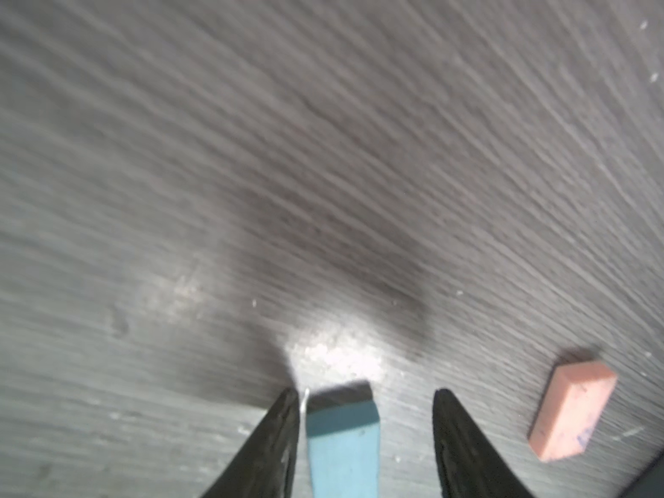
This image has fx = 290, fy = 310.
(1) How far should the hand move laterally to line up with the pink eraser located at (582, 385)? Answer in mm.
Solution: right: 90
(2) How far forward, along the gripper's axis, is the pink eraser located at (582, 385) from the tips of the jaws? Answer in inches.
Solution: 0.7
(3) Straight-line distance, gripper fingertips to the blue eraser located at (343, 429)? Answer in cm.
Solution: 0.9
